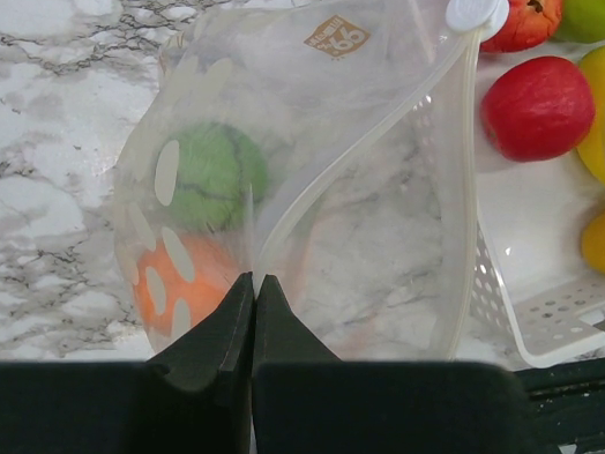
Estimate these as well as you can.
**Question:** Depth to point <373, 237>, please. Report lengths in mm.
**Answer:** 388 millimeters

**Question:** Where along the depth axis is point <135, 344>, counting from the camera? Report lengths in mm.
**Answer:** 370 millimeters

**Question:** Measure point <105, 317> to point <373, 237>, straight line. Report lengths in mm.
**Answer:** 233 millimeters

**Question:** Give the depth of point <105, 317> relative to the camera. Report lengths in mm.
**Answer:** 365 millimeters

